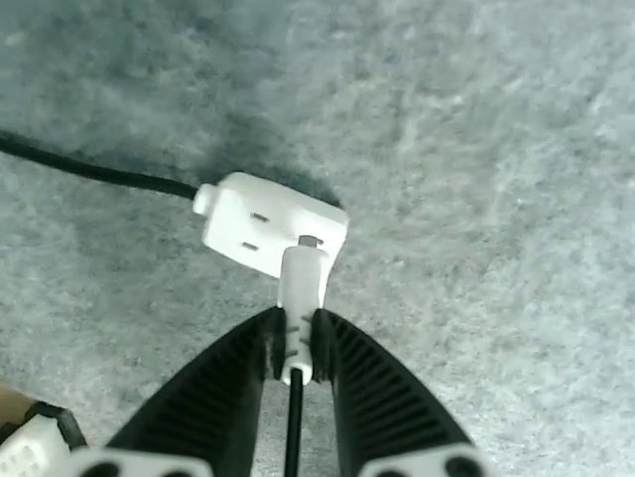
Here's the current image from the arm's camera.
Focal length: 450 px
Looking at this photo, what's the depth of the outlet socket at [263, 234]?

About 16.4 cm.

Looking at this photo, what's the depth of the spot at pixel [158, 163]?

About 17.2 cm.

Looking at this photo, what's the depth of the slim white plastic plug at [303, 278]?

About 13.6 cm.

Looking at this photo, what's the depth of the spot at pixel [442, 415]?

About 8.7 cm.

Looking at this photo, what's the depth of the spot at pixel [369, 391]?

About 9.6 cm.

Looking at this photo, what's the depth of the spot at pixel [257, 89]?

About 16.2 cm.

